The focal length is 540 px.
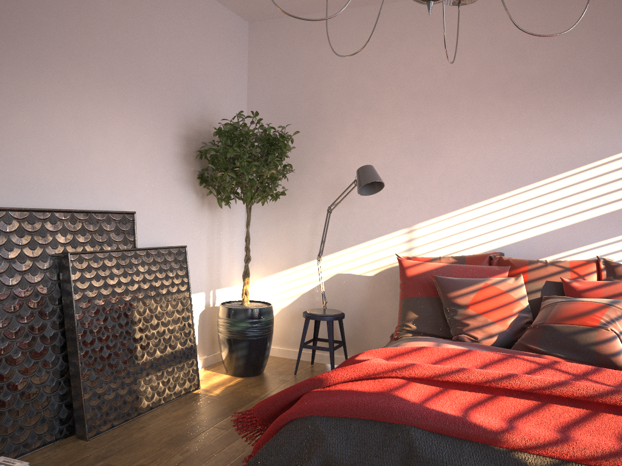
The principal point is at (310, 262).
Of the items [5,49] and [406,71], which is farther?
[406,71]

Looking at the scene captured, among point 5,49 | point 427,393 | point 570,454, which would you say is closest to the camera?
point 570,454

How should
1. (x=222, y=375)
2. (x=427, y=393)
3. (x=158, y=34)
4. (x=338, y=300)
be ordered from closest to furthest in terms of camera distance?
(x=427, y=393) < (x=158, y=34) < (x=222, y=375) < (x=338, y=300)

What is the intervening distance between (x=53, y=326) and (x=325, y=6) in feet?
10.3

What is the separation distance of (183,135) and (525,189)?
251cm

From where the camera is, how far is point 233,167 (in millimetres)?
3972

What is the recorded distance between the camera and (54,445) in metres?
2.83

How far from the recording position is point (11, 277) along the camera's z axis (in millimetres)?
2641

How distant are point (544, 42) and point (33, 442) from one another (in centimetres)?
404

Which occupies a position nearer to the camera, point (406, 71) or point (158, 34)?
point (158, 34)

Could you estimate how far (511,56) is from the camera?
3.84 meters

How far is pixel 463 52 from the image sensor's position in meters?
3.97

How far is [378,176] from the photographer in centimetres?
366

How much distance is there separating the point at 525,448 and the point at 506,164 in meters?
2.55

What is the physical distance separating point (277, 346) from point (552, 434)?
312cm

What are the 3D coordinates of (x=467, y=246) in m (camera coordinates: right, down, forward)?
(1.18, -0.12, 4.05)

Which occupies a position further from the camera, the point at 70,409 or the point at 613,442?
the point at 70,409

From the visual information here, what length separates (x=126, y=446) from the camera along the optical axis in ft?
9.34

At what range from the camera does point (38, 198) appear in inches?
113

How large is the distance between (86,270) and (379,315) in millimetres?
2308

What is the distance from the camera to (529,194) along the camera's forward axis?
3.85m

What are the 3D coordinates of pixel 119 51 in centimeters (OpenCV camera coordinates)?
(-118, -131, 333)

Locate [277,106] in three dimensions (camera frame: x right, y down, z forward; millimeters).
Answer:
(-284, -1340, 4613)
